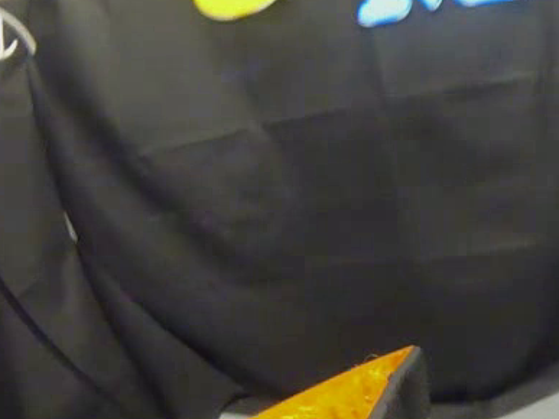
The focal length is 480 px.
Ranking the surface at x=309, y=57 and the surface at x=227, y=266 by depth, the farther comes out as the surface at x=227, y=266.
The actual distance between the surface at x=451, y=109 and the surface at x=332, y=106 is close to 244 mm.
Relative to the camera, the surface at x=418, y=257 sits at a depth of 968 mm.
